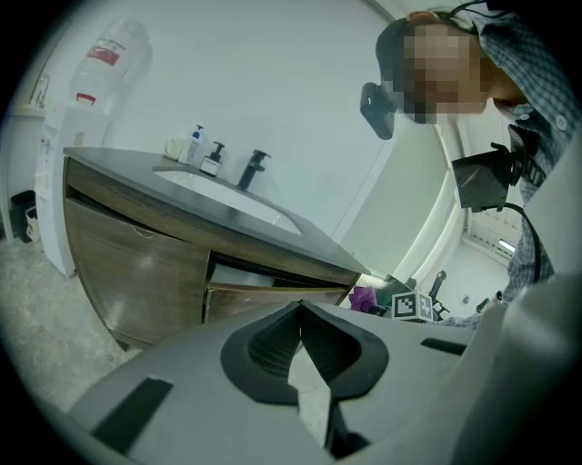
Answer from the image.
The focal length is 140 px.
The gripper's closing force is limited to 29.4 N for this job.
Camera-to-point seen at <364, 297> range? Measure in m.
0.380 m
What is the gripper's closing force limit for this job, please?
29.4 N
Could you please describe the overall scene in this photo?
The photo is a wide, fisheye view of an indoor room with pale walls, where a vanity with wood-look panels and a dark countertop stands. A person in a checked shirt leans in from one side, and a dark gripper is in the foreground. Other items around the room include bottles on the counter and a purple object in the background.
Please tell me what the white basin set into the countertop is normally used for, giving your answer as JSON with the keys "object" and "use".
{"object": "sink", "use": "washing hands or other things with water"}
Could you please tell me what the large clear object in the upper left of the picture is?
It is a large plastic water bottle, placed upside down.
